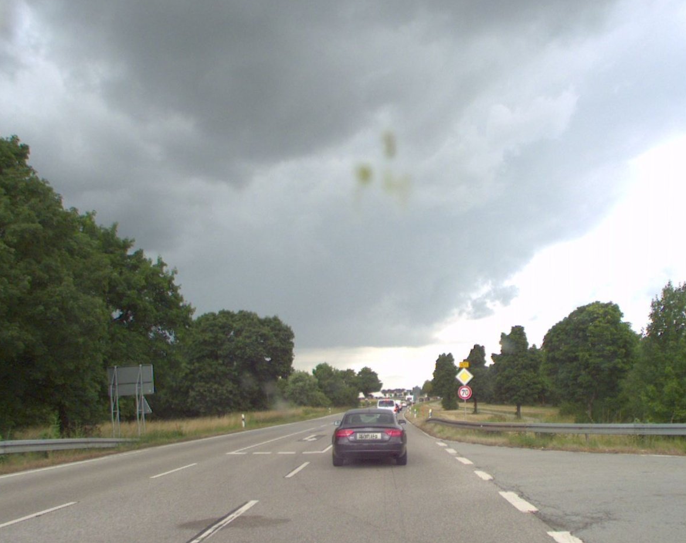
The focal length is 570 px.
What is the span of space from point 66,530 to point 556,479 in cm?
811

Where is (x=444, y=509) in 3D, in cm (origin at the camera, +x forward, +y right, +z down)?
(744, 143, 326)

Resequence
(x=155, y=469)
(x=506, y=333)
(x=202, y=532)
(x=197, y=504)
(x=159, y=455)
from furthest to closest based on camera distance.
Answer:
(x=506, y=333)
(x=159, y=455)
(x=155, y=469)
(x=197, y=504)
(x=202, y=532)

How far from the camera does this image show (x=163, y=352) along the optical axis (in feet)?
108

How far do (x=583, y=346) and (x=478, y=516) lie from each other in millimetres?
40170

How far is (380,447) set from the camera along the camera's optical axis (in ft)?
40.2

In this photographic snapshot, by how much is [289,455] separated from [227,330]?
35889 mm

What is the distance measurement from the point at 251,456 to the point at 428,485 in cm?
820

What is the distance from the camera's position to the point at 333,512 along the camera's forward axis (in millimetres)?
7453

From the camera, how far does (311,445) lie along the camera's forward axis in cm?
2023

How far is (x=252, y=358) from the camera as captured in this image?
49.3 meters

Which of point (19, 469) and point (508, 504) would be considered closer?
point (508, 504)

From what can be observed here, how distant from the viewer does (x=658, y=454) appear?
13.9 m

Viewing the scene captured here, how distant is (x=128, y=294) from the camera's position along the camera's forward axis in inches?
1235

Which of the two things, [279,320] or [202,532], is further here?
[279,320]

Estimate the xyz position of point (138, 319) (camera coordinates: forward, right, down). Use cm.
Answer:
(3320, -1156, 285)

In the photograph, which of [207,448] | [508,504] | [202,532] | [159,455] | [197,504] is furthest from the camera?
[207,448]

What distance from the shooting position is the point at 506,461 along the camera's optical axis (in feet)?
44.4

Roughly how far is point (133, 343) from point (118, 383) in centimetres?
585

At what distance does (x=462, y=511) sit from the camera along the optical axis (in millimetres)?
7225

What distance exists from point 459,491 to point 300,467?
510 cm

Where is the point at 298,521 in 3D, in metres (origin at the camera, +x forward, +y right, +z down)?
(6.91, -0.57, 3.16)
